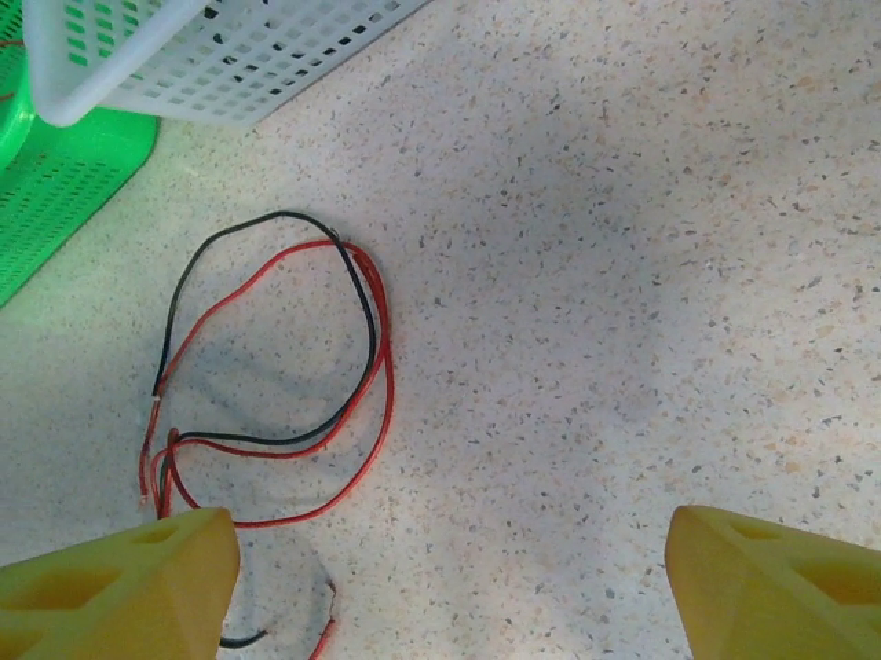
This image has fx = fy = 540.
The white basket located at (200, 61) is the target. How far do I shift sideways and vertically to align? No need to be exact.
left 12 cm and up 8 cm
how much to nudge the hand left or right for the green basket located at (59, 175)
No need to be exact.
left 26 cm
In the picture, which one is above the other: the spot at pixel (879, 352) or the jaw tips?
the spot at pixel (879, 352)
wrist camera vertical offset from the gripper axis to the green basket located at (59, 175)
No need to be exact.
up 1 cm
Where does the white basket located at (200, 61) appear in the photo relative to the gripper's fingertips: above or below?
above
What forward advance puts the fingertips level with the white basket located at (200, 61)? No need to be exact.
~21 cm
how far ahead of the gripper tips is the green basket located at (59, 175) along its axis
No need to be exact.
~30 cm
